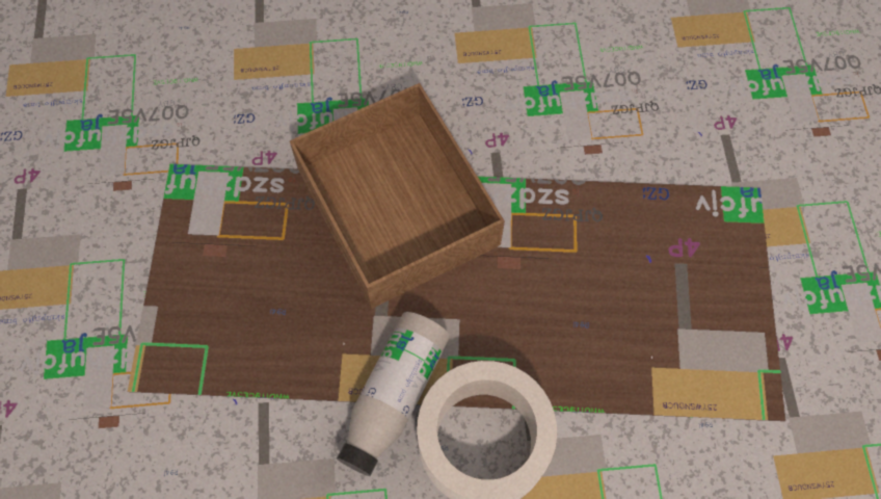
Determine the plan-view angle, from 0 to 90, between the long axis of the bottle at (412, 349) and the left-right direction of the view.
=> 64°
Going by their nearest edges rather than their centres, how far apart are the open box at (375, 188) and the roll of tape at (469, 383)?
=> 9 cm
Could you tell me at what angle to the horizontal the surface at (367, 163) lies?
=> 0°
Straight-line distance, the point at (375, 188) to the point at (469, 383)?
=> 21 cm
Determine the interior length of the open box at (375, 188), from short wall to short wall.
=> 15 cm
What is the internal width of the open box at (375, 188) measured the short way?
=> 12 cm
